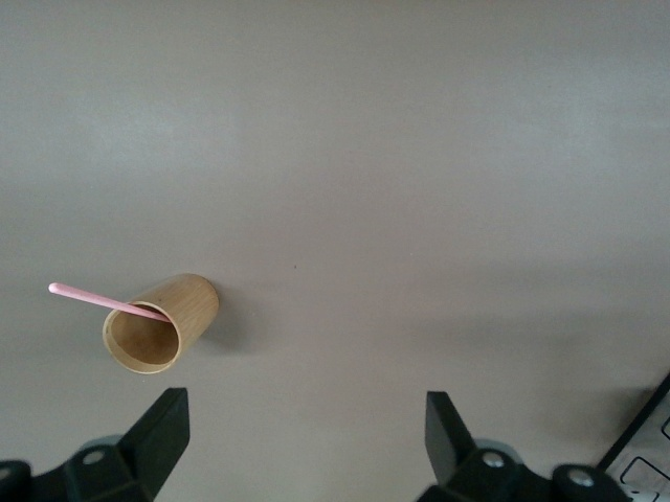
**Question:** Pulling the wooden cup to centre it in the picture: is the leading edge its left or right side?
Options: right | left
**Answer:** right

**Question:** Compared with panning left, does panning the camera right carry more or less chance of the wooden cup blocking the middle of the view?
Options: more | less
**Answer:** less

